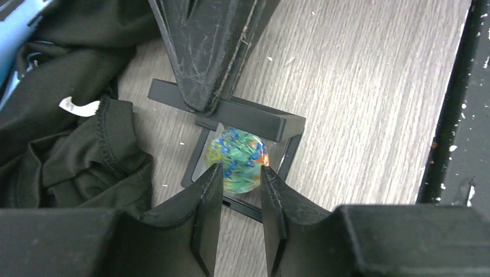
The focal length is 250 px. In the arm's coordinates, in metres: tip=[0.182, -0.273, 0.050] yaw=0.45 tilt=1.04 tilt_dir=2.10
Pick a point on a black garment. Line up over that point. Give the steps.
Black garment: at (65, 169)
Spot straight below the gripper: (240, 170)
Error right in the image ≈ -0.124 m
Error up in the image ≈ 0.001 m
Image right, in the arm's axes = (cos(yaw), sin(yaw)) = (cos(0.45), sin(0.45)) = (0.900, 0.435)
Image up, in the arm's axes = (-sin(yaw), cos(yaw)) = (-0.435, 0.900)
Move = error right × image right + error up × image up = -0.124 × (0.900, 0.435) + 0.001 × (-0.435, 0.900) = (-0.112, -0.053) m
New position = tip + move = (0.182, -0.273) + (-0.112, -0.053) = (0.070, -0.326) m
Length of the move = √((-0.112)² + (-0.053)²) = 0.124 m
Lined up already (within 0.02 m)? 0.124 ≥ 0.02, so no
